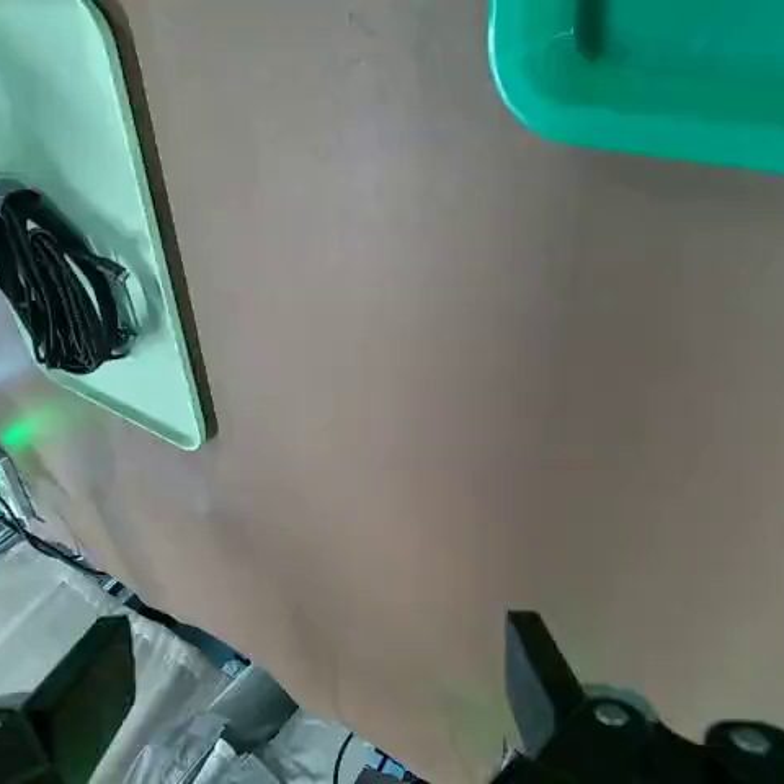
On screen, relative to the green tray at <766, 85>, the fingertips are lower.
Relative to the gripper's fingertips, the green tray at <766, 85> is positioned 149 millimeters to the right, 153 millimeters up and 80 millimeters forward.
